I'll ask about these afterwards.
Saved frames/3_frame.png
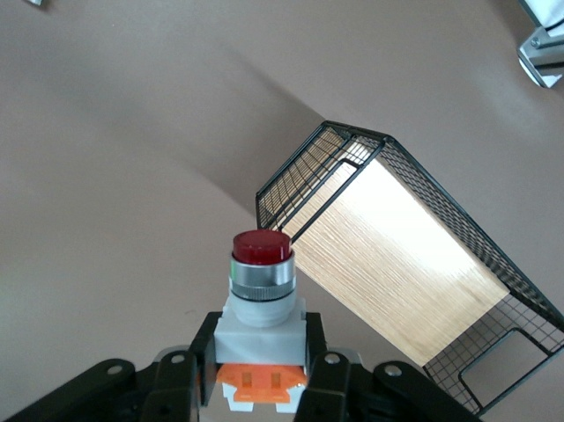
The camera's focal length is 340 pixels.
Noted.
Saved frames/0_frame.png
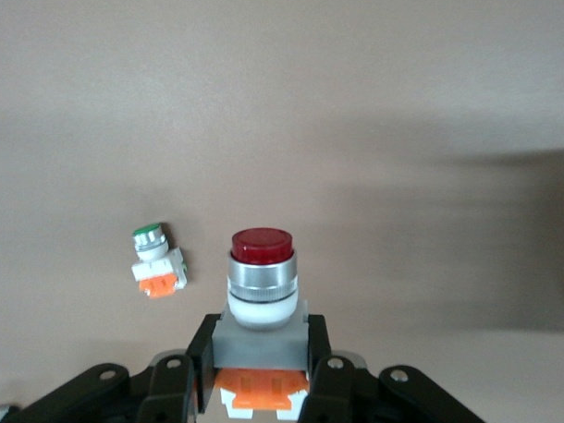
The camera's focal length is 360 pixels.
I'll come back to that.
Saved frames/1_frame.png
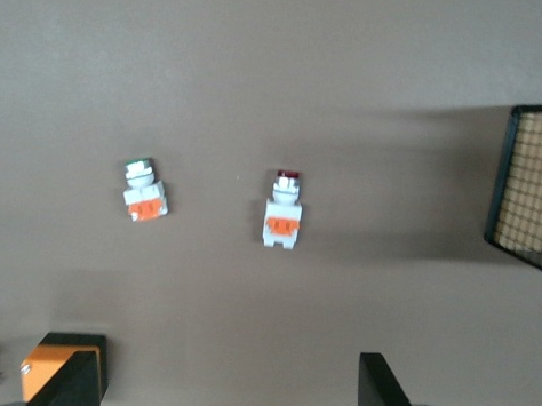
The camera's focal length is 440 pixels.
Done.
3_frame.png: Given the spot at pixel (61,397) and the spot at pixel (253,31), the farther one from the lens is the spot at pixel (253,31).
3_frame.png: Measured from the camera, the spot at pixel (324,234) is 38.5 cm away.
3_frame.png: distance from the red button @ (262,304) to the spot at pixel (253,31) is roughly 43.4 cm
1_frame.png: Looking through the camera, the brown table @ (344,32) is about 46.6 cm away.
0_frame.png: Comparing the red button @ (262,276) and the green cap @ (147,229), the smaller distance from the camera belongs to the red button.
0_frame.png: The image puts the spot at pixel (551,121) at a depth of 29.4 cm.
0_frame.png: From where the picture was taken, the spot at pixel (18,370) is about 39.2 cm away.
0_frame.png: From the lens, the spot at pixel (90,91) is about 30.9 cm away.
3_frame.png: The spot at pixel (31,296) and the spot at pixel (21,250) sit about 8.1 cm from each other.
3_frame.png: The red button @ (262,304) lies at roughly 13.3 cm from the camera.
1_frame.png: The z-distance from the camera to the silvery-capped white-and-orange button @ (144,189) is 45.8 cm.
